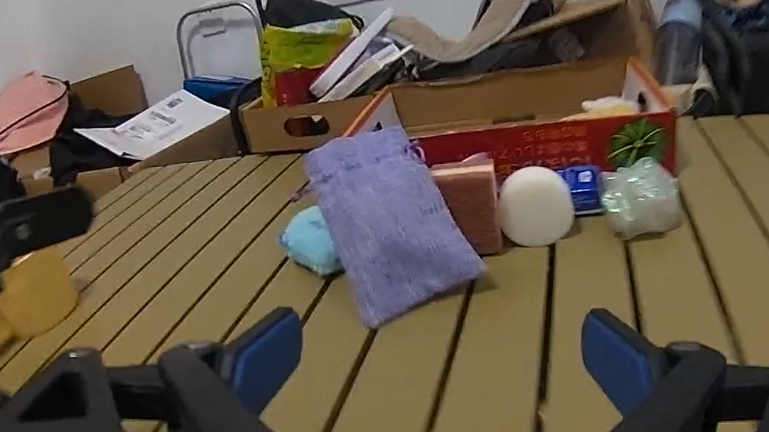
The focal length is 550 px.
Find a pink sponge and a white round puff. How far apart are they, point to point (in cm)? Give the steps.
Pink sponge: pixel (474, 202), depth ≈ 42.8 cm
White round puff: pixel (537, 206), depth ≈ 43.1 cm
Gap in the image plane ≈ 5.0 cm
Depth gap = 43.1 − 42.8 = 0.3 cm
Distance = √(gap in the image plane² + depth gap²) = √(5.0² + 0.3²) = 5.0 cm
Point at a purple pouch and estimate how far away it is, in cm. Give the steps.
Position in the image: (394, 231)
Edges: (349, 135), (427, 301)
Size in pixels = √((427 − 349)² + (301 − 135)²) = 183 px
Physical size ≈ 13.9 cm
Depth = focal length × physical size / size in pixels = 550 × 13.9 / 183 = 41.8 cm
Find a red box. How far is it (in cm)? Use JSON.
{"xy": [551, 139], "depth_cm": 49.7}
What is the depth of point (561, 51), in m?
0.837
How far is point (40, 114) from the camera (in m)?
1.344
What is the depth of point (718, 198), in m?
0.449
